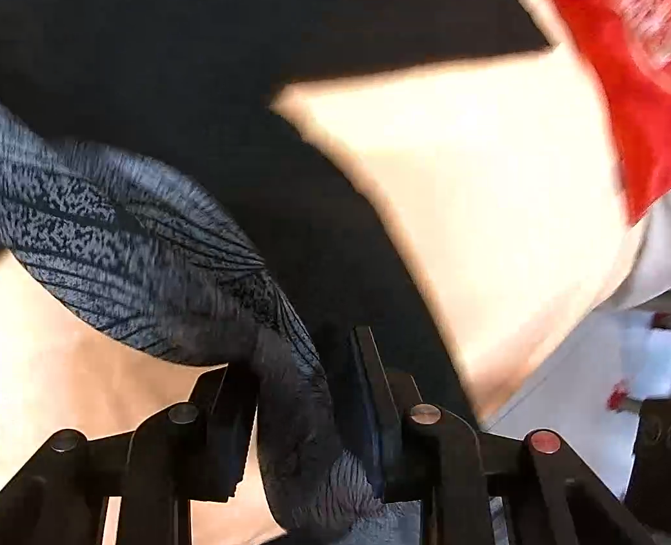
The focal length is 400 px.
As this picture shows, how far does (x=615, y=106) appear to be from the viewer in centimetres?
30.8

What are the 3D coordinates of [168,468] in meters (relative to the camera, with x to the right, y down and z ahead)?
(-0.028, 0.035, 0.059)

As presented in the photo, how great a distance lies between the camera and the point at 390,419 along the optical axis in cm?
7.8

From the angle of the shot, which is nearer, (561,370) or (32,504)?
(32,504)

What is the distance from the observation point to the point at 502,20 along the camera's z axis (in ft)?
0.816

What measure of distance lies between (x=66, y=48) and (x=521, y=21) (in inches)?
12.95

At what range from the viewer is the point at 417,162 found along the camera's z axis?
212 mm

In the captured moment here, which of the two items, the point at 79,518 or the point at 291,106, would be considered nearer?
the point at 79,518

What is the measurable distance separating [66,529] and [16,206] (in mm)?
112

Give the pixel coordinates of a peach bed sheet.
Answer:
(463, 181)

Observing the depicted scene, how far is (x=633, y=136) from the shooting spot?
311 millimetres

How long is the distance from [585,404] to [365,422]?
1.796 m

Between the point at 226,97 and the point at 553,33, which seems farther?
the point at 553,33

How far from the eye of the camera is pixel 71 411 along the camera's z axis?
144 millimetres

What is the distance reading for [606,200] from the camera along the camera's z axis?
309 mm

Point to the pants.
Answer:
(95, 220)

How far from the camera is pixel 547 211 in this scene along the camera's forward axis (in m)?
0.262

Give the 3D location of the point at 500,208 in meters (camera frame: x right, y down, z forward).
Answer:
(0.106, -0.039, 0.239)

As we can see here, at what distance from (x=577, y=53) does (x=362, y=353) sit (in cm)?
38.3
